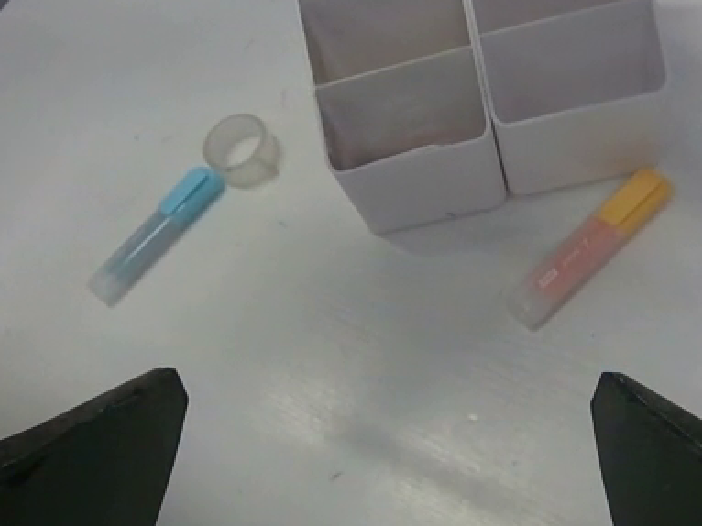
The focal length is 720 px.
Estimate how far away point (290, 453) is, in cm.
41.3
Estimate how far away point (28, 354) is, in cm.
49.8
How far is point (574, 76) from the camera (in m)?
0.414
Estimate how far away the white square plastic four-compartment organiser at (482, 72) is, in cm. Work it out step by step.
Actual size: about 19.2 cm
Opposite edges: (312, 68), (653, 0)
Apparent size = sqrt((653 - 312)^2 + (68 - 0)^2) = 348 px
Distance from the camera = focal length * actual size / apparent size = 720 * 19.2 / 348 = 39.7 cm
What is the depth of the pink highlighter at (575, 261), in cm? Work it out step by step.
Actual size: about 11.5 cm
Opposite edges: (516, 318), (663, 178)
Apparent size = sqrt((663 - 516)^2 + (318 - 178)^2) = 203 px
Distance from the camera = focal length * actual size / apparent size = 720 * 11.5 / 203 = 40.8 cm
